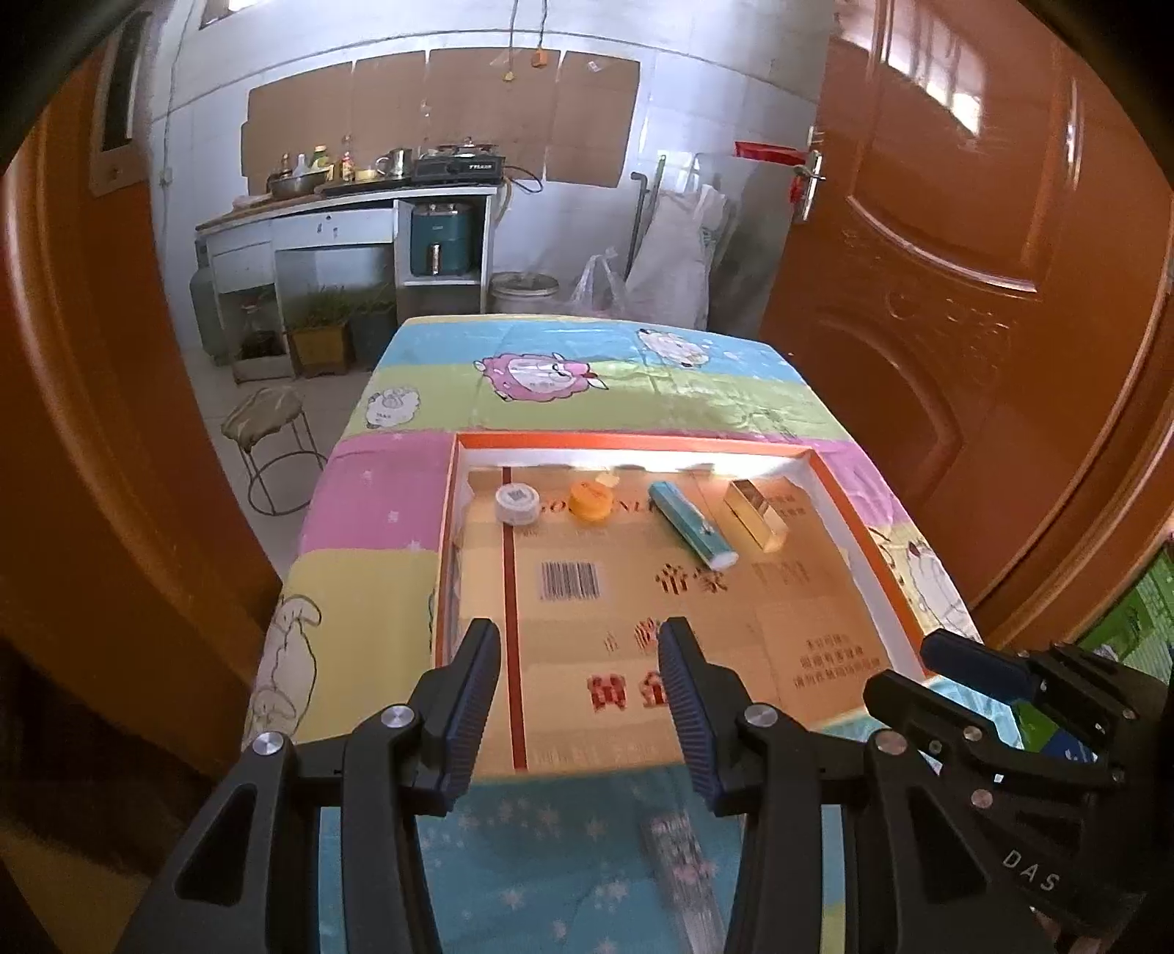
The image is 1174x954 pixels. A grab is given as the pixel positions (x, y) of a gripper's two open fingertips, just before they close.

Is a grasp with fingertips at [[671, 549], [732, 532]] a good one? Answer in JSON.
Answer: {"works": true}

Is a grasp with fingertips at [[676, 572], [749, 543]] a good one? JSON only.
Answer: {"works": true}

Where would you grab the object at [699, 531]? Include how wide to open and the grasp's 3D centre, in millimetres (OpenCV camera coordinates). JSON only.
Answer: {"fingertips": [[681, 553], [729, 537]], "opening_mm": 41, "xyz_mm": [81, 21, 290]}

